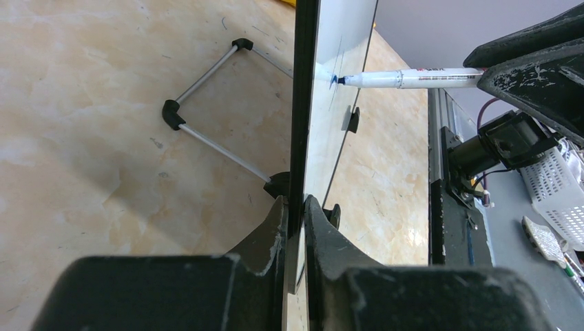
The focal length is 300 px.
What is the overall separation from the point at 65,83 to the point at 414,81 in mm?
218

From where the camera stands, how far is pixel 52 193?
0.163m

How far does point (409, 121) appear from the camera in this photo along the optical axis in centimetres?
53.8

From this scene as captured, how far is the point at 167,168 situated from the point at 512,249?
0.612 m

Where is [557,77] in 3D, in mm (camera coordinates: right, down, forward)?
(129, -44, 146)

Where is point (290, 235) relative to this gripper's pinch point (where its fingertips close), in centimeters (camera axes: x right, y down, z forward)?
(-0.3, 1.1, -2.1)

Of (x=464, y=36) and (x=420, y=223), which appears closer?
(x=420, y=223)

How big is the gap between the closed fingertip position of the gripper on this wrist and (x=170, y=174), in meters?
0.110

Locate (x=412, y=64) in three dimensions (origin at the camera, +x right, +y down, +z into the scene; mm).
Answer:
(298, -261, 764)

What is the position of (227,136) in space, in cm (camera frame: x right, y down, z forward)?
(-6.0, -2.6, 26.0)

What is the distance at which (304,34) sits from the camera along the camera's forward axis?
76 mm

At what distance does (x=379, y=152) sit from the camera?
1.365 feet

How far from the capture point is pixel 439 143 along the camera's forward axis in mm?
566

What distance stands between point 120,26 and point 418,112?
1.721 ft

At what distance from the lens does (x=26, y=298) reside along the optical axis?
138 millimetres

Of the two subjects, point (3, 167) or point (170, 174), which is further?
point (170, 174)

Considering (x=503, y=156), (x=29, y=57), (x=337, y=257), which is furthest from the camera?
(x=503, y=156)

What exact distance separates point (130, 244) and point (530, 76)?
23.5 cm

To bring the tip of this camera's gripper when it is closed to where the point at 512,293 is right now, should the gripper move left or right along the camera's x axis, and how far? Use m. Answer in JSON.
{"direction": "right", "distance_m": 0.024}

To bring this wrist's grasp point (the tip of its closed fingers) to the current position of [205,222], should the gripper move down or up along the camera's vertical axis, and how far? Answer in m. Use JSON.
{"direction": "down", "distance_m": 0.021}

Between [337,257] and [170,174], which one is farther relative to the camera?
[170,174]

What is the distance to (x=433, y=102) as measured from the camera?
0.689 metres

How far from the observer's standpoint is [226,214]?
8.78 inches

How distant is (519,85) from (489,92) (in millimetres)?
15

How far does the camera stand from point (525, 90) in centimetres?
15.2

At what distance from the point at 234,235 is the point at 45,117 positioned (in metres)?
0.139

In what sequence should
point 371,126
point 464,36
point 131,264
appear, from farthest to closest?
point 464,36 > point 371,126 > point 131,264
